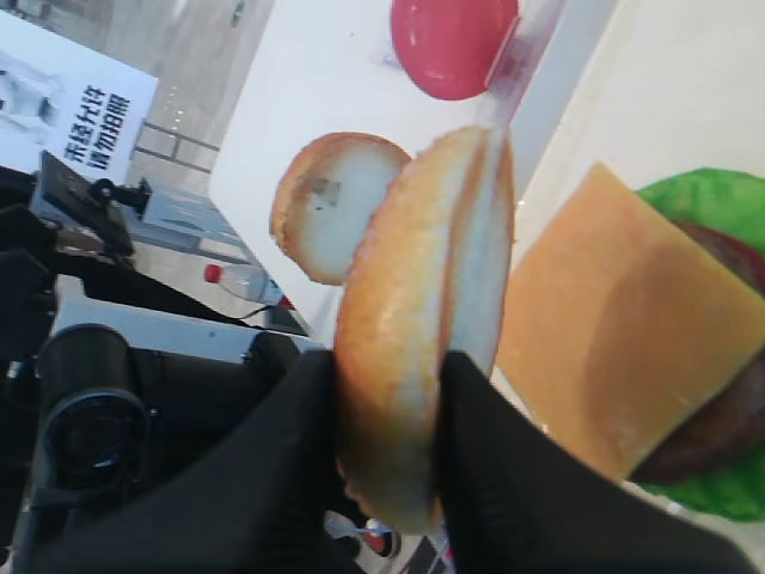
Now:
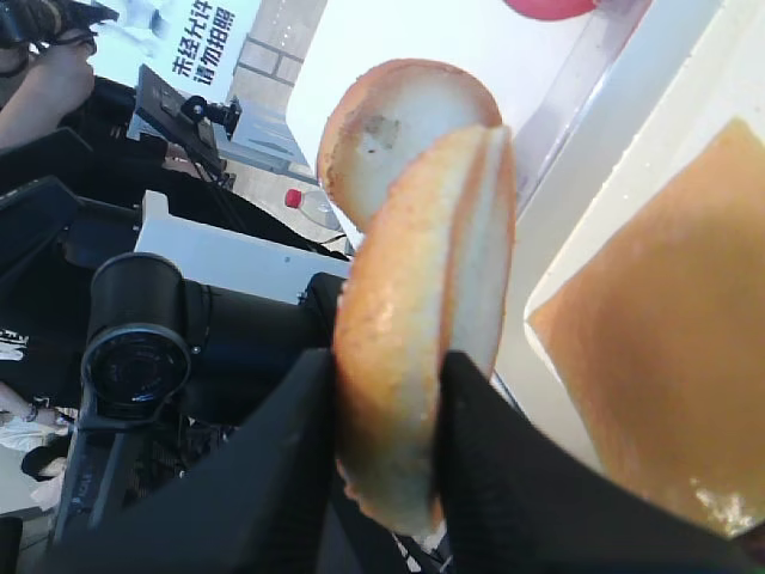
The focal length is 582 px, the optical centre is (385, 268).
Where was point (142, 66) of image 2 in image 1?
[43, 152]
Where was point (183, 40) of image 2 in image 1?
[75, 126]
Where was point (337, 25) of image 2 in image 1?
[256, 108]
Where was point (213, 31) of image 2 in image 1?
[107, 117]
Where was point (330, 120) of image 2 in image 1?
[281, 184]
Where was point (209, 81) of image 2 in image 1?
[104, 166]
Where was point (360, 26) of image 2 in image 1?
[279, 108]
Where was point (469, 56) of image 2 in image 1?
[385, 130]
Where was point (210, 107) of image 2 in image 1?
[119, 189]
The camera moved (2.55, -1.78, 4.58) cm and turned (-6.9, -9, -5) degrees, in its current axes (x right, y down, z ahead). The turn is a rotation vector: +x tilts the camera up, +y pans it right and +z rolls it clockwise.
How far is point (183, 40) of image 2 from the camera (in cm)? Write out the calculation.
Match in image 1: (75, 126)
Lens distortion: small
Corrected for the turn = (75, 126) rotated by (6.9, 9, 5) degrees = (191, 39)
Shift in x = 191 - 183 = 8 px, too small to triangulate
Depth: about 289.3 cm
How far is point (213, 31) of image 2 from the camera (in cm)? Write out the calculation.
Match in image 1: (107, 117)
Lens distortion: small
Corrected for the turn = (107, 117) rotated by (6.9, 9, 5) degrees = (220, 31)
Shift in x = 220 - 213 = 7 px, too small to triangulate
Depth: about 290.6 cm
